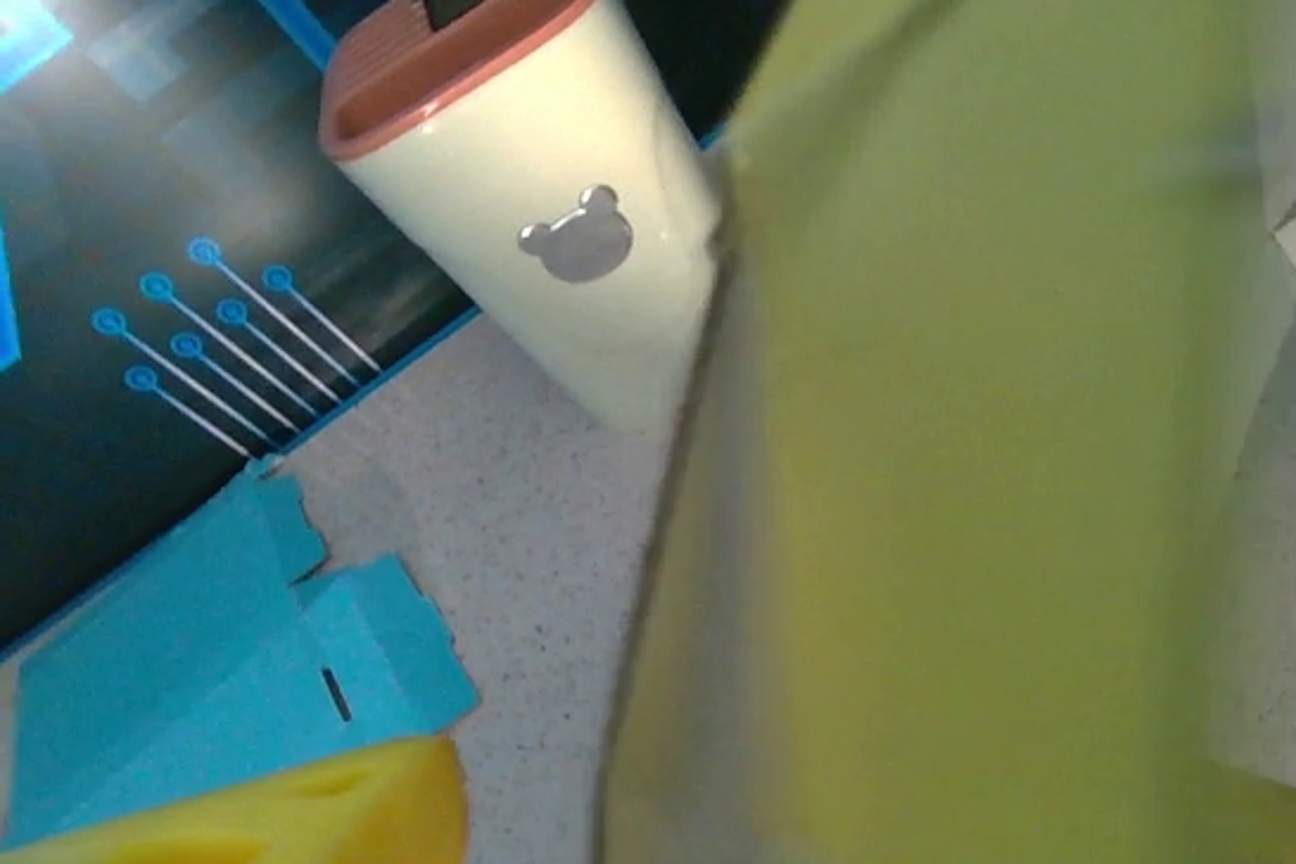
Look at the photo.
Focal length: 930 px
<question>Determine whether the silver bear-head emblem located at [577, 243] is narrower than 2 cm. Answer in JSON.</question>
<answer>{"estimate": false}</answer>
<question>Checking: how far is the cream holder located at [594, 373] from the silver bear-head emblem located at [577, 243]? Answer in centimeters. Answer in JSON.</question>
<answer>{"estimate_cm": 7.9}</answer>
